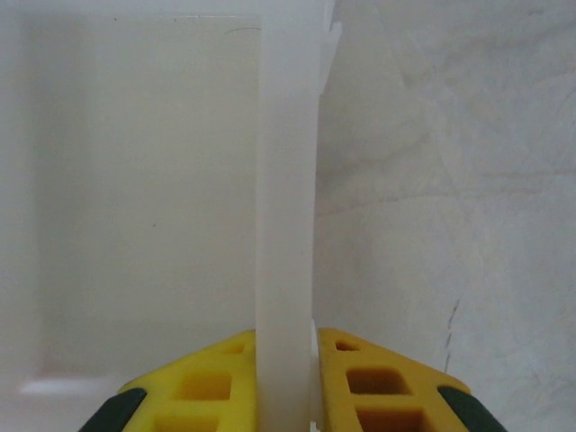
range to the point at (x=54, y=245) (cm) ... 15
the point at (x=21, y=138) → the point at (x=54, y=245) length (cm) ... 5
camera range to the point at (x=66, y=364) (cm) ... 16
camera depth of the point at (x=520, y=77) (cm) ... 13
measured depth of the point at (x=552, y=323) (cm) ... 14
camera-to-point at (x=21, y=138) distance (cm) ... 14
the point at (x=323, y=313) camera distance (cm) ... 15
